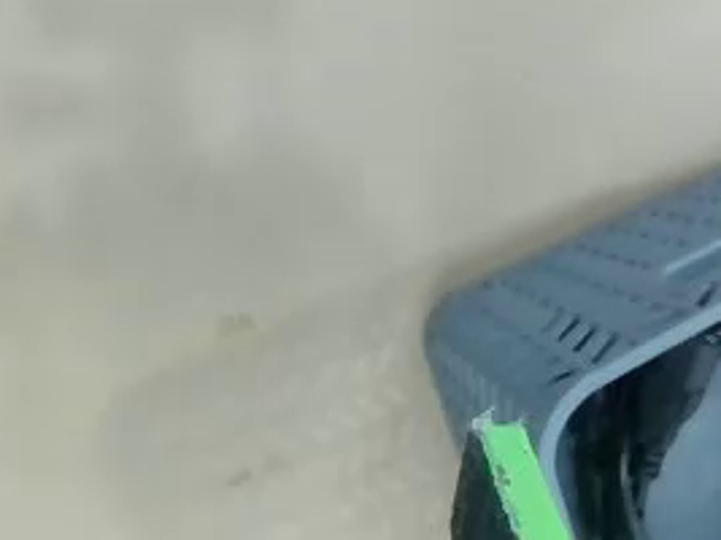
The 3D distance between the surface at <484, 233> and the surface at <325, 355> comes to 7.3 cm.
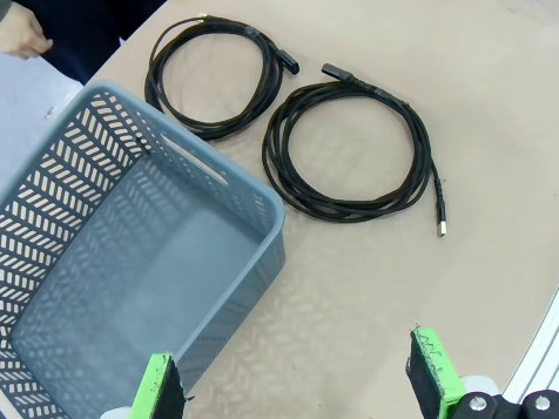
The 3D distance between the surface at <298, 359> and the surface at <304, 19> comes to 39.5 cm.
